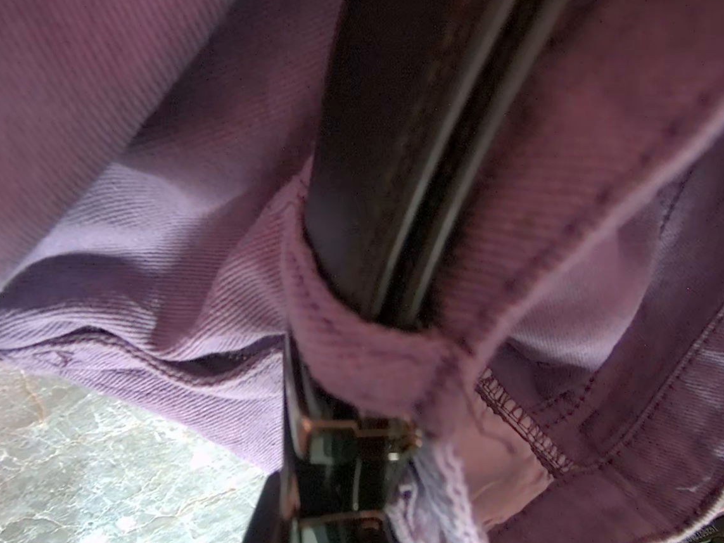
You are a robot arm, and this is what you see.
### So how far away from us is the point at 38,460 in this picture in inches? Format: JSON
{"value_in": 6.5}

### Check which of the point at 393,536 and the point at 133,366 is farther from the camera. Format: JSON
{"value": "point at 133,366"}

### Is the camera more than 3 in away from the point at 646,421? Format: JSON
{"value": true}

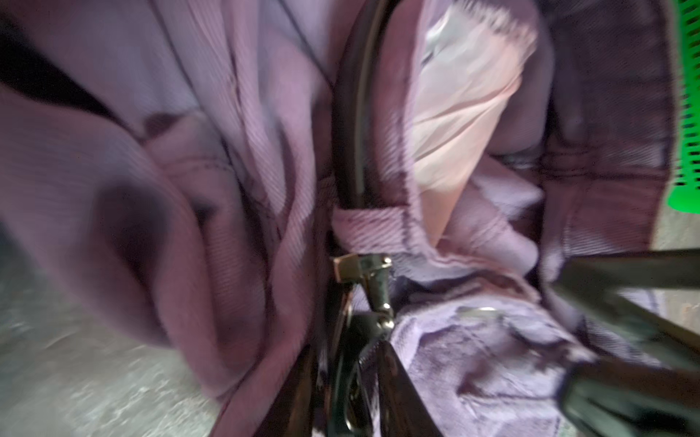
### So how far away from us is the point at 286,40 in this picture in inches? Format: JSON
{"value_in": 3.1}

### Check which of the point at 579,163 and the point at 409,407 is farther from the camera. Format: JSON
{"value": "point at 579,163"}

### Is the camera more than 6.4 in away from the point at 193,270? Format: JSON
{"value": false}

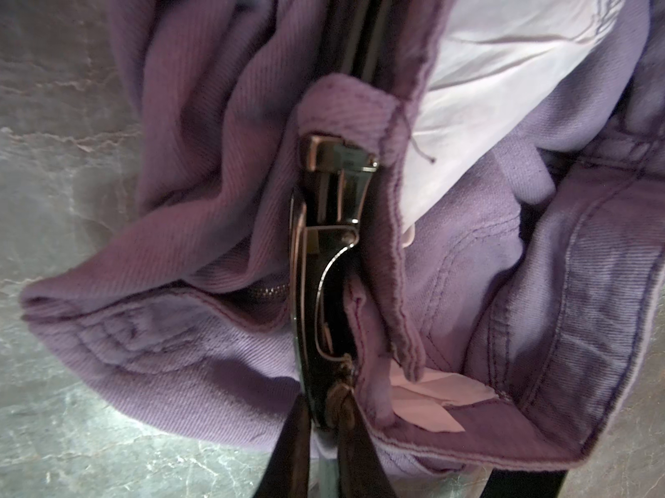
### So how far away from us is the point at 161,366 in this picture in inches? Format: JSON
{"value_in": 3.8}

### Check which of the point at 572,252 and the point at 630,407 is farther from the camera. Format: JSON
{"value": "point at 630,407"}

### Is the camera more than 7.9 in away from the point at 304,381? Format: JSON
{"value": false}

